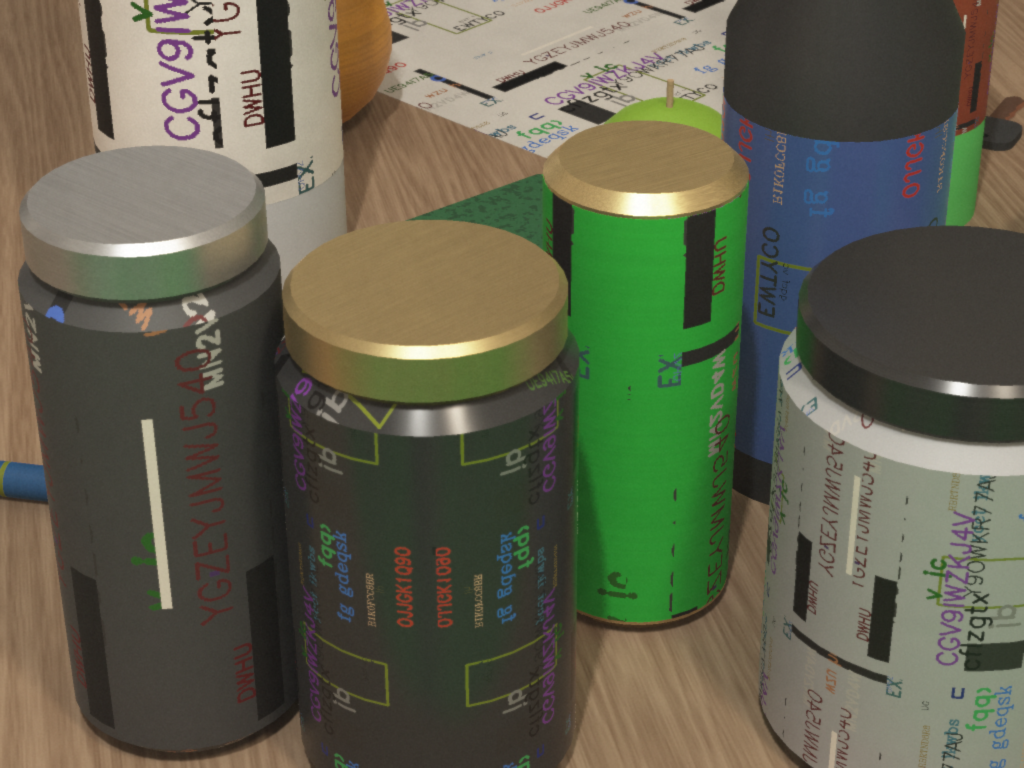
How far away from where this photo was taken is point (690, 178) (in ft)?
1.792

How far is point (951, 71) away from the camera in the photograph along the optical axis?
597mm

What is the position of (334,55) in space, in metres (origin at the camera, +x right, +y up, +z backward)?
(-0.062, 0.114, -0.754)

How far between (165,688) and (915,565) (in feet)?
0.617

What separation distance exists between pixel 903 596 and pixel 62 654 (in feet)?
0.772

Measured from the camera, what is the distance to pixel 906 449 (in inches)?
19.26

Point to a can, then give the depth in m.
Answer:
[651, 358], 0.558 m

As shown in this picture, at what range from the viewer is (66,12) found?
101.6cm

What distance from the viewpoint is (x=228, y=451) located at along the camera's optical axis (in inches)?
20.31

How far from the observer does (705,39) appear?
0.982m

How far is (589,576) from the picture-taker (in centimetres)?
59.8

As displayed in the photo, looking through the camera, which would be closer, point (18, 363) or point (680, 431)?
point (680, 431)

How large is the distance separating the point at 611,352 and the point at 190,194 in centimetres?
11.9

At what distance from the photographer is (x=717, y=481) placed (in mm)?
589

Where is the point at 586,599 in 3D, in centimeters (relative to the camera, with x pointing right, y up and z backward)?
(2.1, -6.0, -60.2)

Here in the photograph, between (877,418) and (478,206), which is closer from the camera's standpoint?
(877,418)

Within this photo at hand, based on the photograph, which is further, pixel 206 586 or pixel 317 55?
pixel 317 55

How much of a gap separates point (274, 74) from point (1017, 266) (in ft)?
0.966
